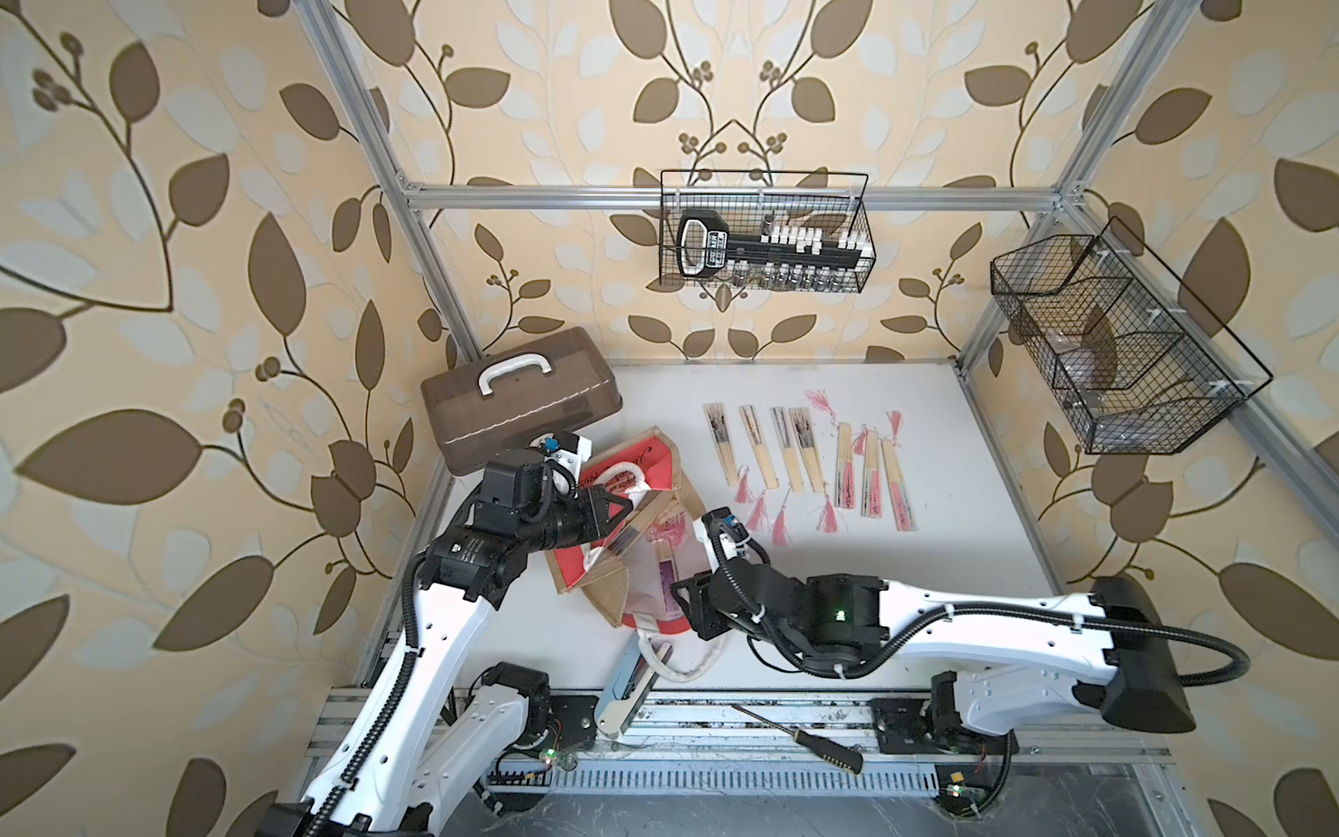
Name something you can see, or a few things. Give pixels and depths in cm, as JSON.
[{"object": "folding fan plain wood", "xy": [757, 518], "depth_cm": 96.7}, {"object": "folding fan black print", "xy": [715, 411], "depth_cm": 112.2}, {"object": "brown toolbox with white handle", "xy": [496, 402], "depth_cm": 89.5}, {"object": "black socket set holder", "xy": [840, 263], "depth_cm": 85.6}]
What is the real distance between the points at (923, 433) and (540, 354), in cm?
79.9
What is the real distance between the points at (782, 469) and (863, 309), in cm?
41.1
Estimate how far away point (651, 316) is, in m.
1.160
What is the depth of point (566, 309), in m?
1.143
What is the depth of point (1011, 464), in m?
1.099
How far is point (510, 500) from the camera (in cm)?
53.8
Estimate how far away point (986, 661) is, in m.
0.448
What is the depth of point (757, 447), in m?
1.071
